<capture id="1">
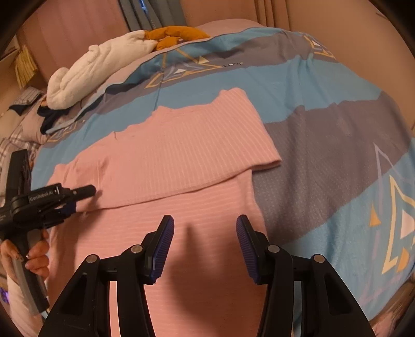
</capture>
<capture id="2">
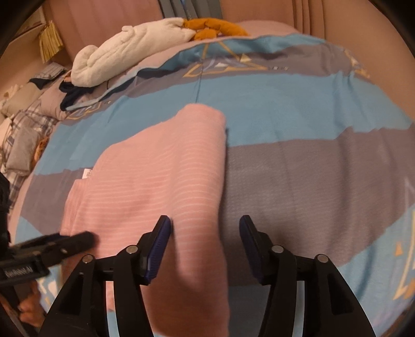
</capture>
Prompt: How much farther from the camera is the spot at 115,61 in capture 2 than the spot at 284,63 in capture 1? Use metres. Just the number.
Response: 0.069

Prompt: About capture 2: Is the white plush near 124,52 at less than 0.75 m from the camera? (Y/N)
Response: Y

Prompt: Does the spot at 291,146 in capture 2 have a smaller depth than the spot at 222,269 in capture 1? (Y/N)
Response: N

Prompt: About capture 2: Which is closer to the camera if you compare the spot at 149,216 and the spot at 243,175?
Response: spot at 149,216

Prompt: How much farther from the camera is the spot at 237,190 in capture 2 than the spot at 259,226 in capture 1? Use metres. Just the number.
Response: 0.036

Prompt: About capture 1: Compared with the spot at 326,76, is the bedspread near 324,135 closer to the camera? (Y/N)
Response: Y

